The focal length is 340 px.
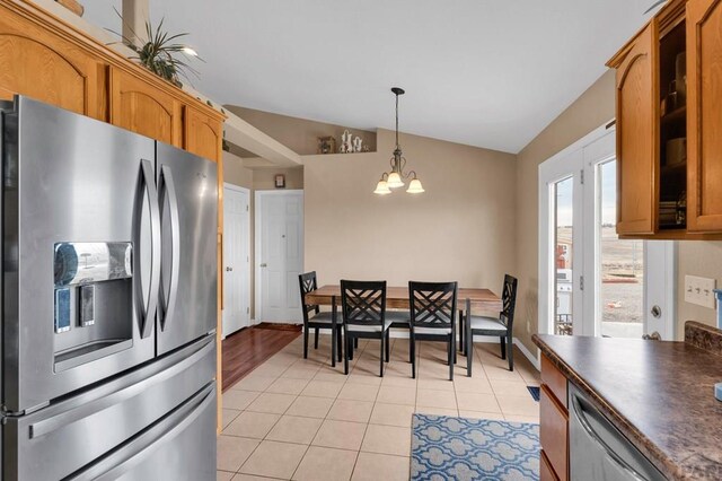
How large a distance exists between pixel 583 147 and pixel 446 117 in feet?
4.76

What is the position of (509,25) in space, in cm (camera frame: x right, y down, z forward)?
(82, -118, 190)

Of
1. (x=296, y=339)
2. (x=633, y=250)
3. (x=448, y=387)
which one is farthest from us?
(x=296, y=339)

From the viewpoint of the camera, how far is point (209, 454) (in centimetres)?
159

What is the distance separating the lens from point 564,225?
291 cm

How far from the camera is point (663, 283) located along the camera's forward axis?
1.60 metres

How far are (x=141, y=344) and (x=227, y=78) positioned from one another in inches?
131

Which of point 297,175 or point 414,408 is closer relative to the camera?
point 414,408

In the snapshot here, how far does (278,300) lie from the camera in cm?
523

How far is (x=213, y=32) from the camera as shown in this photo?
2705mm

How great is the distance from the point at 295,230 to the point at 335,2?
3.47m

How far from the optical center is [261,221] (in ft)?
17.2

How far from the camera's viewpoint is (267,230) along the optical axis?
17.2 feet

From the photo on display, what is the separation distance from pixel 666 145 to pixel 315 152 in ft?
13.5

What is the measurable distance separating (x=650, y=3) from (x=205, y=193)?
85.7 inches

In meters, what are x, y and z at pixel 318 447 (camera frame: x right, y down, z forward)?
(-0.27, 1.31, 2.19)

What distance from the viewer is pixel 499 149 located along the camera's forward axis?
4293 mm

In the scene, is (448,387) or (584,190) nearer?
(584,190)

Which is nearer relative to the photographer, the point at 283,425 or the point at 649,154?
the point at 649,154

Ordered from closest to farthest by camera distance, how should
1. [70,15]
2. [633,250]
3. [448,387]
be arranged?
[70,15] → [633,250] → [448,387]

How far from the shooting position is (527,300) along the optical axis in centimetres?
381

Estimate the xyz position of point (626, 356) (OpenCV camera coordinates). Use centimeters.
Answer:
(101, 44, 131)

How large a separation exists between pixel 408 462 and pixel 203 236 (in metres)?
1.75
